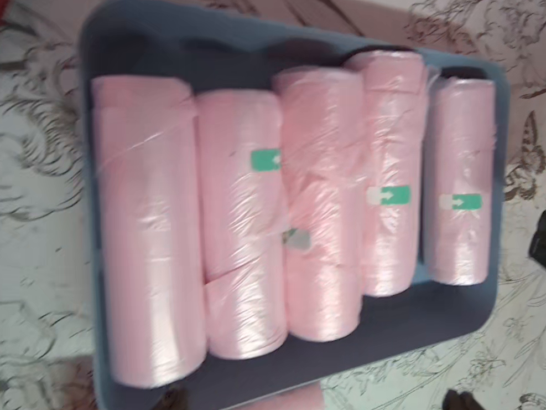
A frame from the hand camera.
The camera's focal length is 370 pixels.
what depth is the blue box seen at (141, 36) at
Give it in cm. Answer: 18 centimeters
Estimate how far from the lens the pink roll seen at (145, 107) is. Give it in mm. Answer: 154 millimeters
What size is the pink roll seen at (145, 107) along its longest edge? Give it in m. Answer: 0.13 meters
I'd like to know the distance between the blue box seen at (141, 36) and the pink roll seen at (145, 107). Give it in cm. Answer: 5 centimeters
